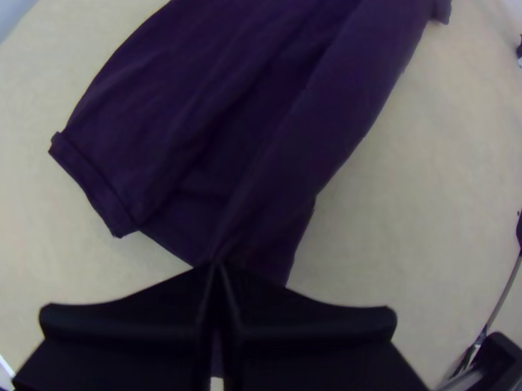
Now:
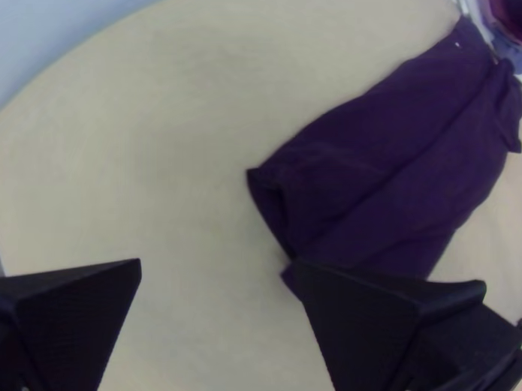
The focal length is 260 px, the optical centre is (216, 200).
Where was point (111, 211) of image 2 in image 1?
out of view
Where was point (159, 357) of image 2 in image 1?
hidden
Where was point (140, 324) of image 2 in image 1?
[30, 298]
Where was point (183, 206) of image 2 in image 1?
[28, 188]
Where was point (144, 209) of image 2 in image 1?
[9, 201]
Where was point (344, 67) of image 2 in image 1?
[145, 4]
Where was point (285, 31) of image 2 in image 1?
[92, 4]
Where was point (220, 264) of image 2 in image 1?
[58, 227]
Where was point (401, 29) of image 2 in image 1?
out of view
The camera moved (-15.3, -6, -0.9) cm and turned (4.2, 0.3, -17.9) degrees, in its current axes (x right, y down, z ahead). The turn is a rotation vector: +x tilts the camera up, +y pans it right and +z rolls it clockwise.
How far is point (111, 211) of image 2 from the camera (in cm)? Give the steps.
Same point in image 1: out of view, so can't triangulate
Depth by eye ~ 23.0 cm
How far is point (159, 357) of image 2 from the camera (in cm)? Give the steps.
Same point in image 1: hidden, so can't triangulate
Depth by eye ~ 20.5 cm
